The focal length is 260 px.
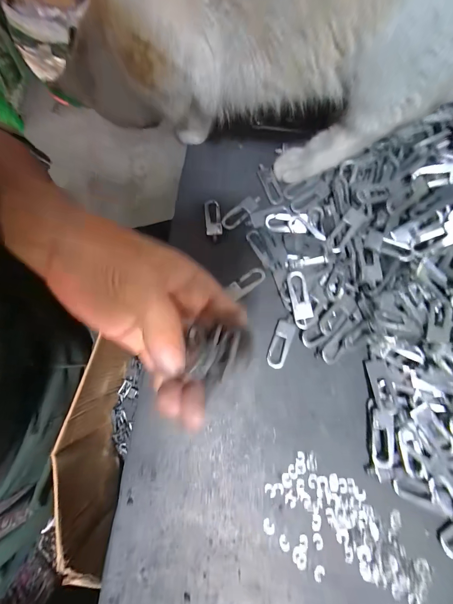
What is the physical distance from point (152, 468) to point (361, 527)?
15.8cm

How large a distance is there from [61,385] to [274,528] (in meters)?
0.24

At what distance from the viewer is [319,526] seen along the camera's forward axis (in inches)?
7.31

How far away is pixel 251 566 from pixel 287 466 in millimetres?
69

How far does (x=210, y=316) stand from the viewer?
6.80 inches

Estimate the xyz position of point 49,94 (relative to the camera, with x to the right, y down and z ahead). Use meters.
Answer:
(-0.788, -0.921, 1.145)

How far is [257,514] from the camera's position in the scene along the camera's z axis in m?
0.19

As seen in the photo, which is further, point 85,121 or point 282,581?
point 85,121

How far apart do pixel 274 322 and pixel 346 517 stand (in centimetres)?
15.0

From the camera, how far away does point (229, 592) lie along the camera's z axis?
0.582ft

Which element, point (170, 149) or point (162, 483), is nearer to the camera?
point (162, 483)

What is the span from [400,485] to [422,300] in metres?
0.14

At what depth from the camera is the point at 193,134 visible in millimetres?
254

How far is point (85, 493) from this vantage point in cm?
32.7

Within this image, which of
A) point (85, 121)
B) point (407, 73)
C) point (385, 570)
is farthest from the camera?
point (85, 121)

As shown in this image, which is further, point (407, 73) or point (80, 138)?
point (80, 138)

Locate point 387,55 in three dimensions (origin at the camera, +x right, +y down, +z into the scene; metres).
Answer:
(0.090, -0.137, 0.144)

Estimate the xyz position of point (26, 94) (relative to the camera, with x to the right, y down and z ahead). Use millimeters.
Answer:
(-904, -940, 1166)

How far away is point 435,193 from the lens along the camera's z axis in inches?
8.34

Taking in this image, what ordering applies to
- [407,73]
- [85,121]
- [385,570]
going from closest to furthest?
[407,73] → [385,570] → [85,121]

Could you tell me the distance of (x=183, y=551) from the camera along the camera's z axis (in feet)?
0.61

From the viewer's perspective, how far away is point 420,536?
182 millimetres

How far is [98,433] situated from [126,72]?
427 mm
